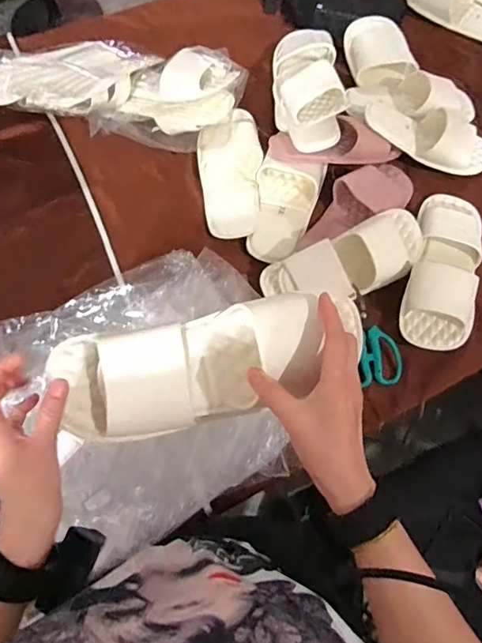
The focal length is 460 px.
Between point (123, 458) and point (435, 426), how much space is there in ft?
3.54

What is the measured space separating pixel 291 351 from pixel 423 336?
34.1 cm

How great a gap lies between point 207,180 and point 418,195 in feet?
1.19

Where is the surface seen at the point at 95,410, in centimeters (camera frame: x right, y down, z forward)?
(-13.7, 8.3, 44.1)

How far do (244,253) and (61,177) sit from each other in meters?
0.37

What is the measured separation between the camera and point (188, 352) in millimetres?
438

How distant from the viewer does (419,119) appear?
0.80m

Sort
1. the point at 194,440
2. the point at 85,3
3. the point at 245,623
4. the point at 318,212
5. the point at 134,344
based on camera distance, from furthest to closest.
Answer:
the point at 85,3
the point at 318,212
the point at 194,440
the point at 134,344
the point at 245,623

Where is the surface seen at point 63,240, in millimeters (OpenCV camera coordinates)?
(-306, -140, 792)

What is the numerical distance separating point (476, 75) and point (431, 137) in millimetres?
244

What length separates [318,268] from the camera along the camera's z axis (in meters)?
0.69

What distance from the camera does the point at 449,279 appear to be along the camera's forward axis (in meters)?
0.68

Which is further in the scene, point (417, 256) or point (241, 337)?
point (417, 256)

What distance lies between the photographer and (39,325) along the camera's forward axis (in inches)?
27.24

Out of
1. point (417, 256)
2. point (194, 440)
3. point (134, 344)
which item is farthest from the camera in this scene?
point (417, 256)

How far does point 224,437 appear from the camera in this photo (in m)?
0.61

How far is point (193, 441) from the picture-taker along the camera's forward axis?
63.8 centimetres

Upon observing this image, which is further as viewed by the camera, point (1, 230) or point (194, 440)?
point (1, 230)

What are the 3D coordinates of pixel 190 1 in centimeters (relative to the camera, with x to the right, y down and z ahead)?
(-11.1, -70.7, 98.6)

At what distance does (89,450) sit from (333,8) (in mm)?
914

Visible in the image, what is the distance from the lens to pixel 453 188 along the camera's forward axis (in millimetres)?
792

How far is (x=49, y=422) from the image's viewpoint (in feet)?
1.24

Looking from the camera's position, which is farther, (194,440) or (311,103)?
(311,103)
